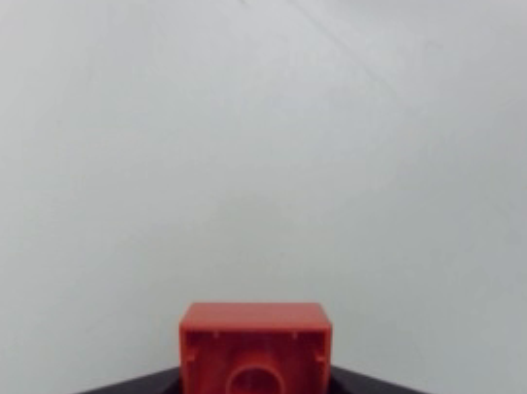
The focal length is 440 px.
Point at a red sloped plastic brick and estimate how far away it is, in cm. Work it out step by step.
Location: (253, 342)
Edges: (181, 378), (327, 378)
Apparent size = 327 − 181 = 146 px
Actual size ≈ 3.2 cm
Distance = focal length × actual size ÷ apparent size = 440 × 3.2 ÷ 146 = 9.6 cm
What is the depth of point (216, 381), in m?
0.097
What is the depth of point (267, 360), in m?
0.095
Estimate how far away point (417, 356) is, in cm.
14.9
